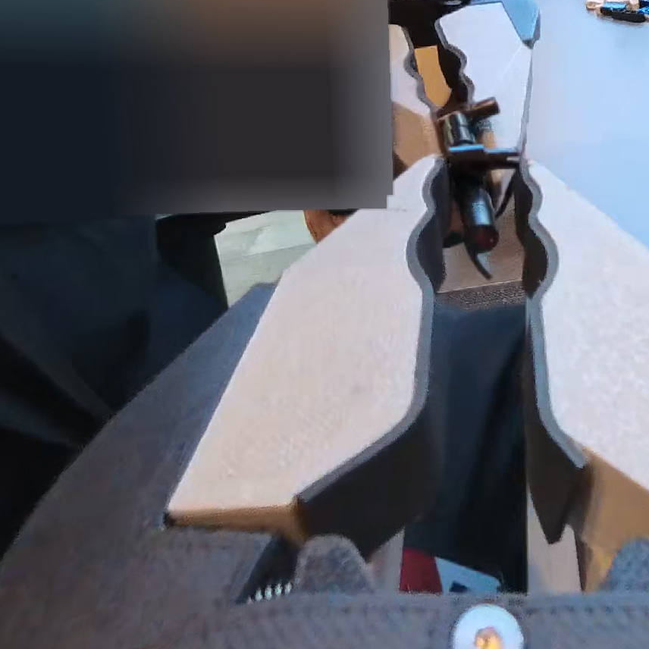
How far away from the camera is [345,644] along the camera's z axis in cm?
5.6

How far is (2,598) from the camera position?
0.071 m

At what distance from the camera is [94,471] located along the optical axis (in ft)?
0.261

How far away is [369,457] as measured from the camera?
0.072m

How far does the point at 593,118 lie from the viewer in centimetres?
35.5

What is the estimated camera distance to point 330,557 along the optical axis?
0.065 m

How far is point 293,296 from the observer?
0.320ft

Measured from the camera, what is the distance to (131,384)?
26.7 cm

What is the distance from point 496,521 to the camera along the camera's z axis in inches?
7.68
